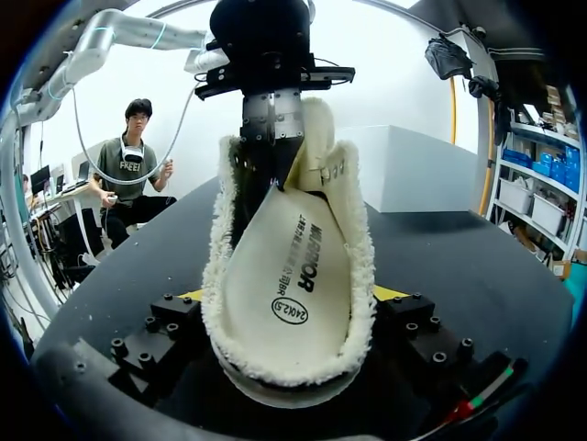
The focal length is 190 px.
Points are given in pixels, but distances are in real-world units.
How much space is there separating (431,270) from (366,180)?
220mm

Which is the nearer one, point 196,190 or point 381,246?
point 381,246

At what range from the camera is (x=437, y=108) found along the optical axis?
1.221 metres

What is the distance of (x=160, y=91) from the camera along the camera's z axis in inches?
44.69

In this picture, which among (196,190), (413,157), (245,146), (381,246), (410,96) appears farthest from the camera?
(410,96)

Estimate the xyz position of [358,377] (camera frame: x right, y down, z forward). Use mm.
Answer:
(33, 81, 70)

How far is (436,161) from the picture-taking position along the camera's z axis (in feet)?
0.882

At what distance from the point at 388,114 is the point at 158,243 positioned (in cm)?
174.5

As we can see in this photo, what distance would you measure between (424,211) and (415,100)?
5.335 feet

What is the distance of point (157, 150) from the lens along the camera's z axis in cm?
135.3

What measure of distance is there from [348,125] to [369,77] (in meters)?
0.501

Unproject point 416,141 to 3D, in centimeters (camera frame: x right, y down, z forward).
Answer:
(20.1, -12.6, 25.2)

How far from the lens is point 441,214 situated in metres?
0.297

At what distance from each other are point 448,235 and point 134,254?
0.411m

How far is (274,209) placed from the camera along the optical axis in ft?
0.375

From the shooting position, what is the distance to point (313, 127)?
13.0 centimetres

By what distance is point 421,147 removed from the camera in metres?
0.257

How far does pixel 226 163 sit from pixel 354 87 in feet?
5.375

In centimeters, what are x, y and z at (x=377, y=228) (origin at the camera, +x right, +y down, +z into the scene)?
(11.0, 1.2, 23.9)

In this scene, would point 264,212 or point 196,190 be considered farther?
point 196,190

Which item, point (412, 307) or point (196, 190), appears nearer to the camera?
point (412, 307)

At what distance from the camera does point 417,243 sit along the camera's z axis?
0.199 metres

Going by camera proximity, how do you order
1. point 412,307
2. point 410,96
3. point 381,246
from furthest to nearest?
point 410,96 → point 381,246 → point 412,307
